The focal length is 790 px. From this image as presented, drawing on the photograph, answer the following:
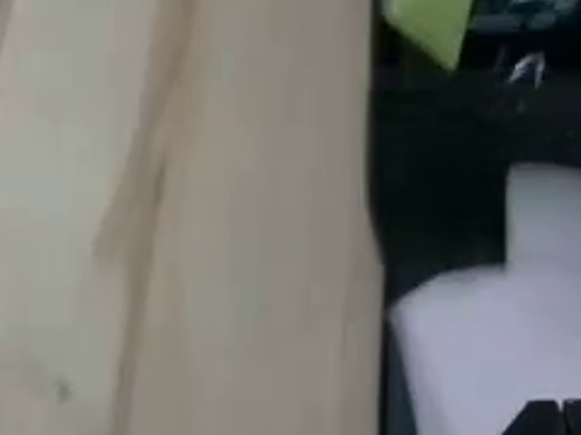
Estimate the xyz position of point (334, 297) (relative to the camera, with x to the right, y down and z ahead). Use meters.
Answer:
(0.010, 0.018, 0.181)

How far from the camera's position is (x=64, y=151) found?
0.689 ft

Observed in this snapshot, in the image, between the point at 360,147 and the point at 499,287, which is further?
the point at 360,147

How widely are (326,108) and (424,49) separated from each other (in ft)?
0.113

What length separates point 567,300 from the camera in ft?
0.477

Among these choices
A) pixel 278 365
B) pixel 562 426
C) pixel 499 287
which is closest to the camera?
pixel 562 426

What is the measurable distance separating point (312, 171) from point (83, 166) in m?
0.055

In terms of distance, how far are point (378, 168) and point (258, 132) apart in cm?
3.6

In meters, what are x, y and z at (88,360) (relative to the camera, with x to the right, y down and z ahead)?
(-0.043, 0.032, 0.186)

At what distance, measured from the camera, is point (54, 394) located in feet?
0.604

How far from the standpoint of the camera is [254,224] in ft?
0.630

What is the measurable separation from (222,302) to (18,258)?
49 millimetres

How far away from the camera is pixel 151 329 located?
0.611ft

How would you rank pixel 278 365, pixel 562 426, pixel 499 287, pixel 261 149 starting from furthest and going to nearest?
pixel 261 149
pixel 278 365
pixel 499 287
pixel 562 426

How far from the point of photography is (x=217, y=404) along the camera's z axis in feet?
0.577

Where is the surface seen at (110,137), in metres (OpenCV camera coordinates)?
(-0.042, -0.019, 0.209)

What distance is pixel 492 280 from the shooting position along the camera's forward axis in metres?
0.152

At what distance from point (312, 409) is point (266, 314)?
2.5 cm

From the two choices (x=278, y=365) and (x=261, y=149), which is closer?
(x=278, y=365)

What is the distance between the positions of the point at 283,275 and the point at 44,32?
3.69 inches

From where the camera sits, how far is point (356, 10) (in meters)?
0.212

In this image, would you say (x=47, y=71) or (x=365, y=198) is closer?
(x=365, y=198)

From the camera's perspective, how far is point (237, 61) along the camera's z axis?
212mm
